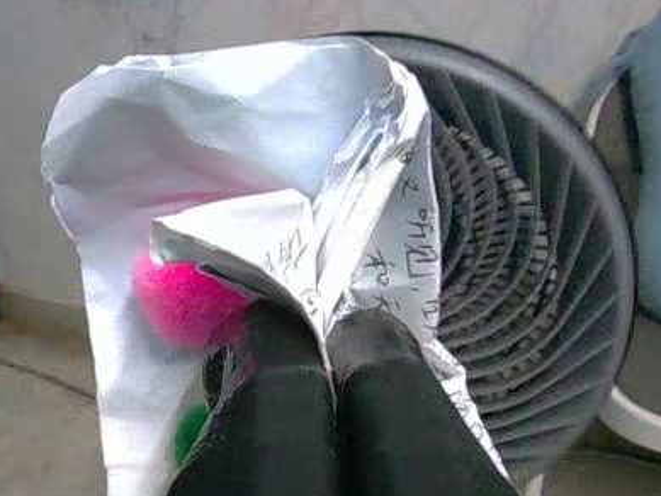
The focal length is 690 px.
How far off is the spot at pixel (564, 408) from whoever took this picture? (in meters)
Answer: Close to 0.35m.
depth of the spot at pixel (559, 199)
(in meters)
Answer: Maybe 0.33m.
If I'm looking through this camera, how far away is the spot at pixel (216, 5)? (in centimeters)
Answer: The depth is 105cm.
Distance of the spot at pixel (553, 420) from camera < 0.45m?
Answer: Yes.
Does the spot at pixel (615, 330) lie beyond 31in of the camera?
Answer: No.
